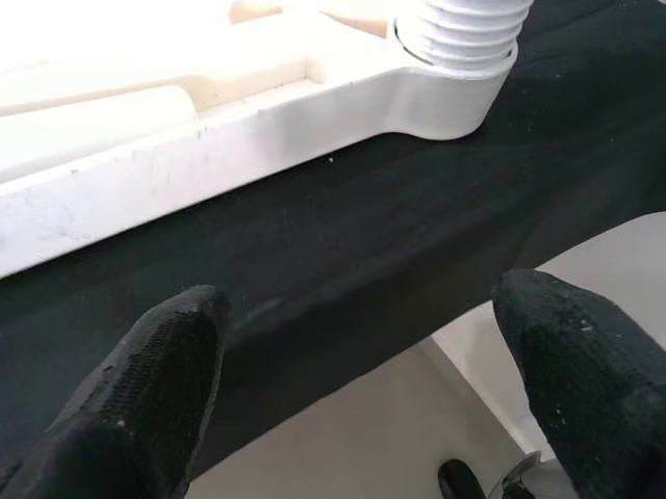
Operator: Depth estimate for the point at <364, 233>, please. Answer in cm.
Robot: approximately 18.9cm
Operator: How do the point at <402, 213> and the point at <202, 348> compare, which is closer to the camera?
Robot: the point at <202, 348>
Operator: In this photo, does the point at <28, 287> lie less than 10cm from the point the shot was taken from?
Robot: no
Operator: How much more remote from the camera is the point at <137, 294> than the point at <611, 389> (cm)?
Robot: approximately 9.8cm
